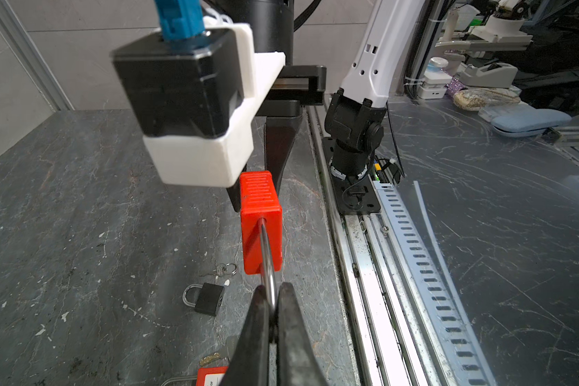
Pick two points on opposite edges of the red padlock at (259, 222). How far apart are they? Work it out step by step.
True size ≈ 2.0 cm
Edges: (241, 223), (282, 221)
Size in the image = √((282 - 241)² + (223 - 221)²) = 41 px
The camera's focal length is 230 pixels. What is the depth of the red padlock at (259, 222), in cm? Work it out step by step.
Distance from the camera = focal length × true size / size in the image = 230 × 2.0 / 41 = 11.2 cm
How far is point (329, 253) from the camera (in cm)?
34.7
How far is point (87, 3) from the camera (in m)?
0.56
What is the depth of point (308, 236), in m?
0.37
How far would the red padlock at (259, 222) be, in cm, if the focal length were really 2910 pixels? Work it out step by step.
Distance from the camera = focal length × true size / size in the image = 2910 × 2.0 / 41 = 142.0 cm
